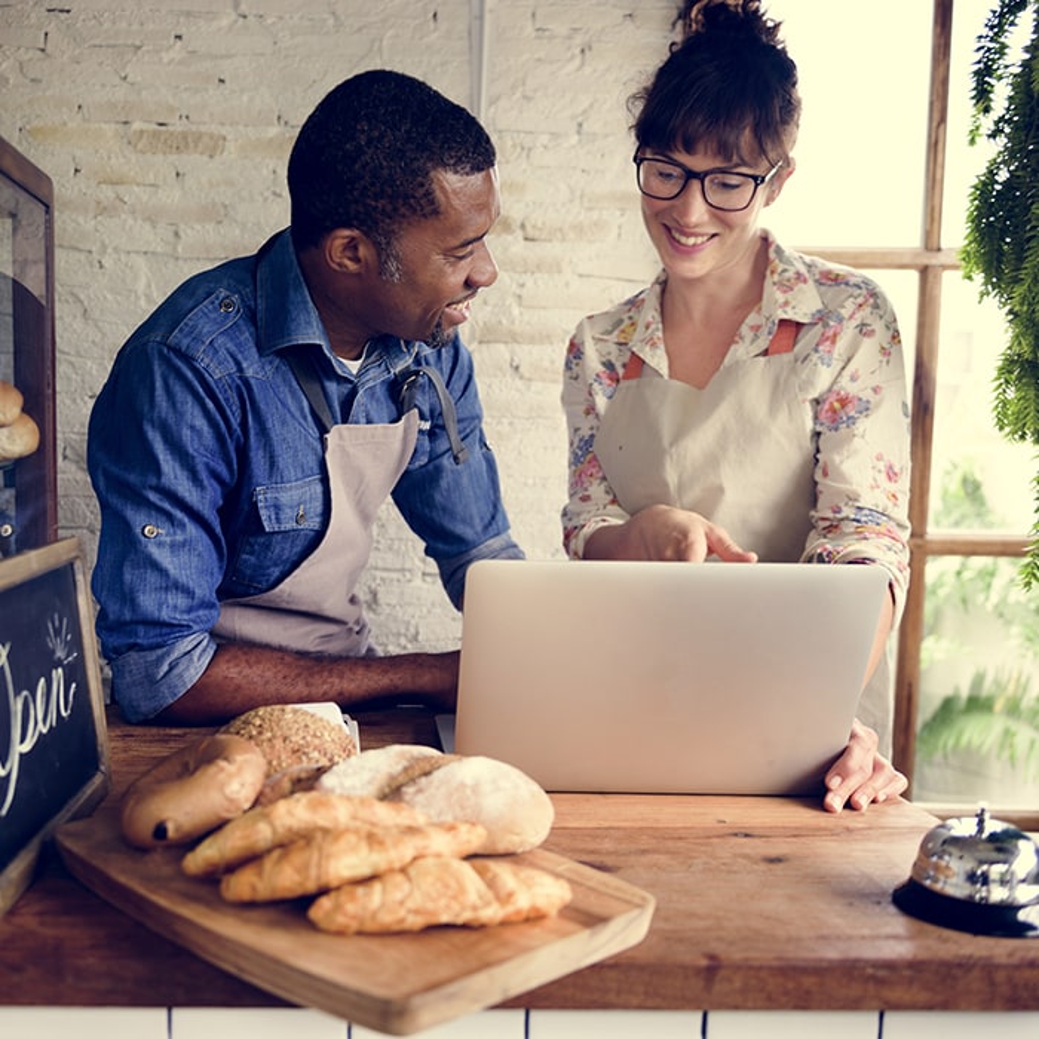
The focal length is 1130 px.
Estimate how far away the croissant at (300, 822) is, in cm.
79.9
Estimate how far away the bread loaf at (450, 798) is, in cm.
88.7
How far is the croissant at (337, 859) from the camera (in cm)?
75.7
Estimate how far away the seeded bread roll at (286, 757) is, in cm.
101.0
